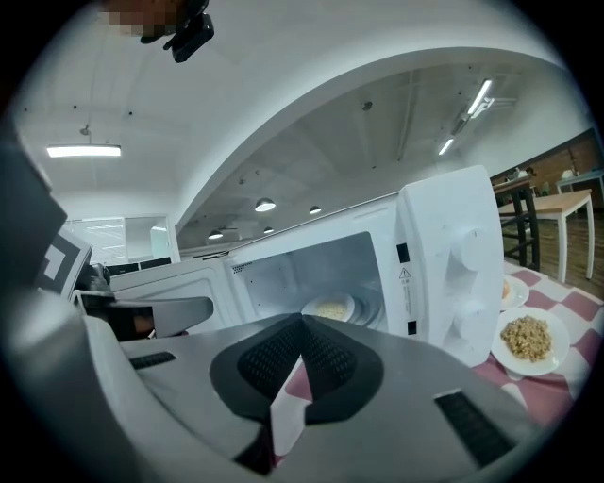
| camera depth of the spot at (415, 168) | 105.5 in |
| camera depth of the spot at (181, 224) | 93.7 in |
| camera depth of the spot at (290, 299) | 17.9 in |
